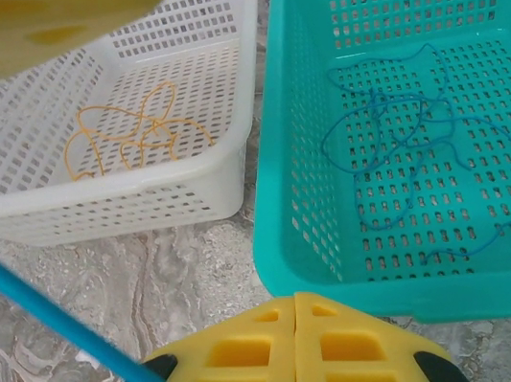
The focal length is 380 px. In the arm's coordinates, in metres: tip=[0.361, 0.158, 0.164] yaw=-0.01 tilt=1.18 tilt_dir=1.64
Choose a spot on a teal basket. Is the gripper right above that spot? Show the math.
Teal basket: at (275, 133)
Spot straight below the gripper: below the image
Gap right in the image ~ -0.017 m
Gap up in the image ~ 0.118 m
Image right, in the arm's axes = (cos(yaw), sin(yaw)) = (cos(-0.01), sin(-0.01)) = (1.000, -0.010)
Image up, in the arm's axes = (-sin(yaw), cos(yaw)) = (0.010, 1.000)
Move = gap right * image right + gap up * image up = -0.017 * (1.000, -0.010) + 0.118 * (0.010, 1.000) = (-0.016, 0.118) m
New position = tip + move = (0.361, 0.158) + (-0.016, 0.118) = (0.345, 0.276) m
Length of the move = sqrt((-0.016)**2 + 0.118**2) = 0.119 m
Lined up (within 0.02 m)? 0.119 >= 0.02, so no
